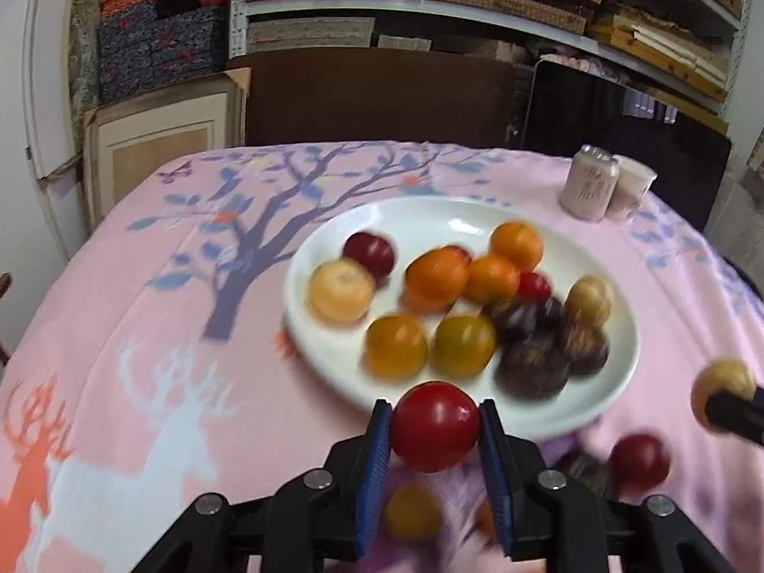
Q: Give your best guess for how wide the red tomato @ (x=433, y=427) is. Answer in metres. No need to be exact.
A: About 0.03 metres across.
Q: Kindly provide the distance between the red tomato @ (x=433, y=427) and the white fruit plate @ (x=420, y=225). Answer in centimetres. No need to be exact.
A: Close to 26 centimetres.
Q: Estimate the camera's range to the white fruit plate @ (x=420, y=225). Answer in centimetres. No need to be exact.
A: Roughly 33 centimetres.
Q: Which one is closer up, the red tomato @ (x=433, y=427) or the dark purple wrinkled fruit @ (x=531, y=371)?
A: The red tomato is in front.
